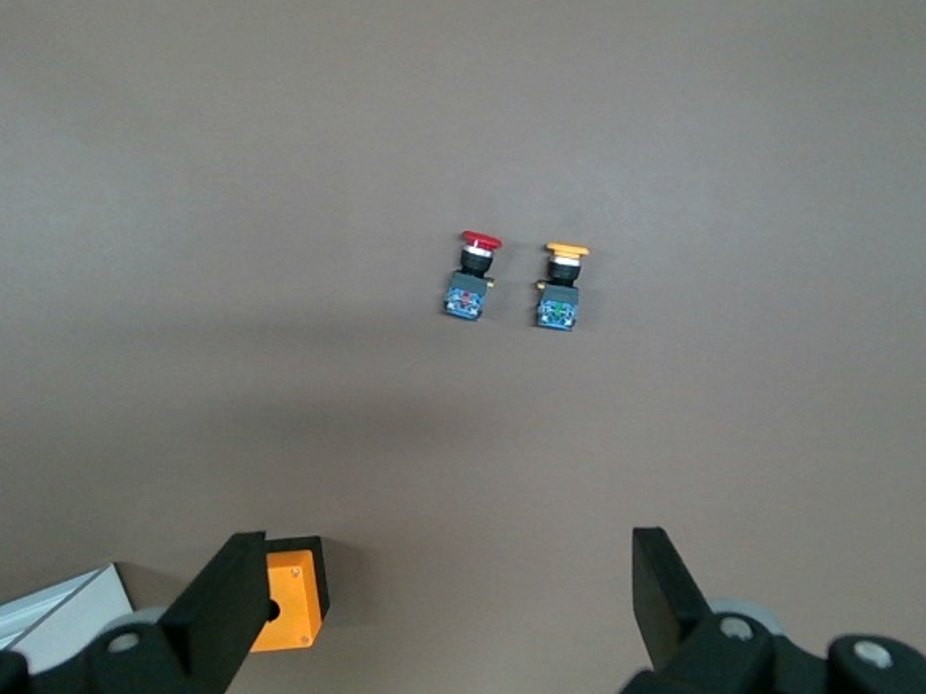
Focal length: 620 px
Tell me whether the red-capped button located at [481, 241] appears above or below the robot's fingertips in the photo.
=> In the photo, the red-capped button located at [481, 241] is above the robot's fingertips.
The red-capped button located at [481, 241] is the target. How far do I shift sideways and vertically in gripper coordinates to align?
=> It's 6 millimetres to the right and 80 millimetres up.
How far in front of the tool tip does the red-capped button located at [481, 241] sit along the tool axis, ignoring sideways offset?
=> That'd be 406 millimetres.
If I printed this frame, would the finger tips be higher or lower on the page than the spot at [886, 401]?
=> The finger tips are lower in the frame.
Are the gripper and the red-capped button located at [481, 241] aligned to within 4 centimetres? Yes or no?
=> No
